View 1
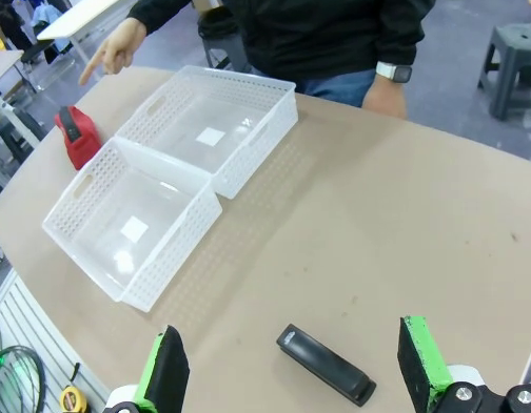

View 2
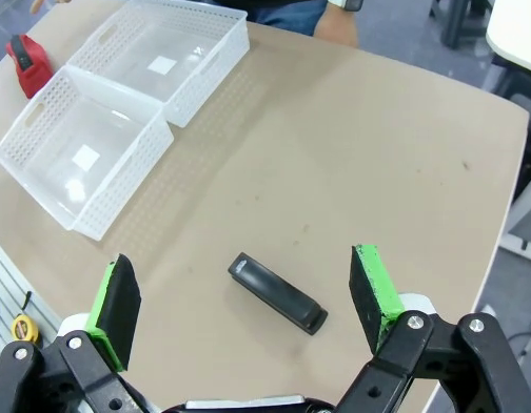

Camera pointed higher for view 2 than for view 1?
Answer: No.
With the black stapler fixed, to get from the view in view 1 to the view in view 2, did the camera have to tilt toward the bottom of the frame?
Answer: Yes.
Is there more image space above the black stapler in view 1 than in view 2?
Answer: Yes.
